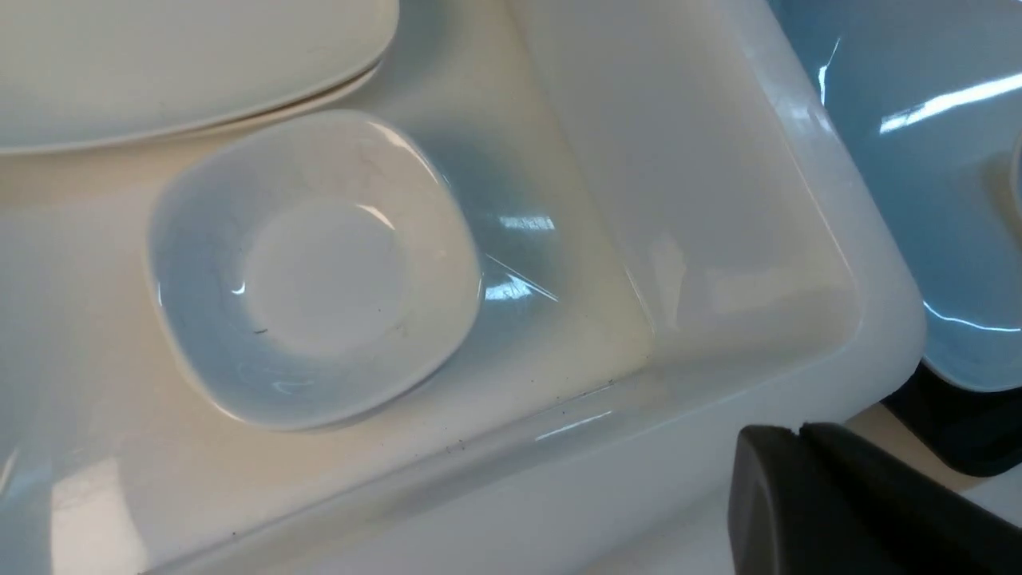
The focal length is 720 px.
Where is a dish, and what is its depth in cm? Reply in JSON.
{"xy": [314, 262], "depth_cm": 31.6}
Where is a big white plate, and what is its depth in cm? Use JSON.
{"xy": [125, 70], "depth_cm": 34.0}
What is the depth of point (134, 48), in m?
0.344
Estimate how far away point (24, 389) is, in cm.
31.8
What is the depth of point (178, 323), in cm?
28.1
